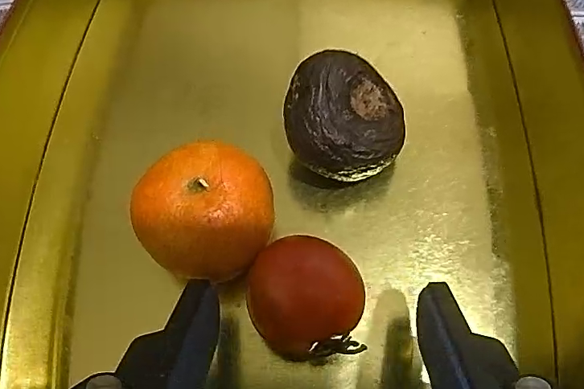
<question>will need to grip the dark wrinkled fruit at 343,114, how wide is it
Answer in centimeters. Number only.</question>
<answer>4</answer>
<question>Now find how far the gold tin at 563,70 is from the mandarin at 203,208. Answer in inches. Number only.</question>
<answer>5</answer>
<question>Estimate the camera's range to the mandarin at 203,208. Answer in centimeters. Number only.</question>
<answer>12</answer>
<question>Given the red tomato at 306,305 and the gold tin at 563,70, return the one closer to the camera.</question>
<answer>red tomato</answer>
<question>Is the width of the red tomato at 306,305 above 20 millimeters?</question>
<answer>Yes</answer>
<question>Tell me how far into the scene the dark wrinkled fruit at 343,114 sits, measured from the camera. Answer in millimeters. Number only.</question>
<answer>141</answer>
